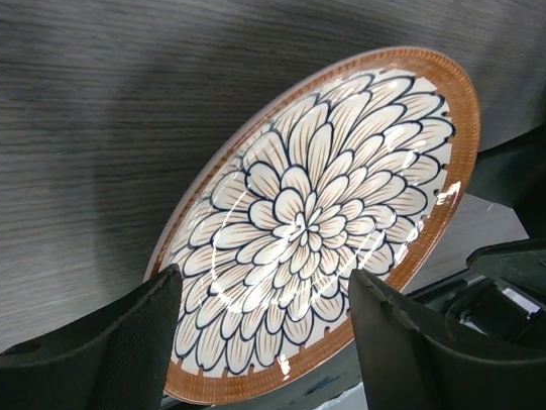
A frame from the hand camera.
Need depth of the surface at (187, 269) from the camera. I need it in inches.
7.0
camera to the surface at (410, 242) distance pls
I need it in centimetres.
27.3
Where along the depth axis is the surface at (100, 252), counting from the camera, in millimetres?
162
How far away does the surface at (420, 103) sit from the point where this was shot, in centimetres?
19.6
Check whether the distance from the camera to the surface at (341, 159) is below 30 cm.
yes
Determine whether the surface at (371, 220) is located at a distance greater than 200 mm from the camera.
yes
